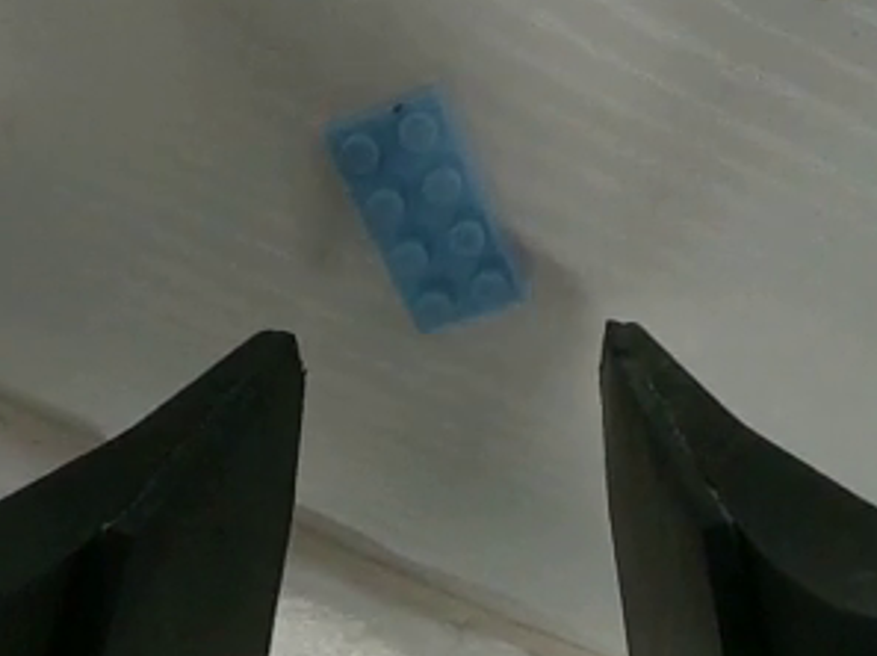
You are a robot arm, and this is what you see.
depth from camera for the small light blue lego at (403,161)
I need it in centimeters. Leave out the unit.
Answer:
15
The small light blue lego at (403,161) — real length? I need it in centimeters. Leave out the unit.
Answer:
3
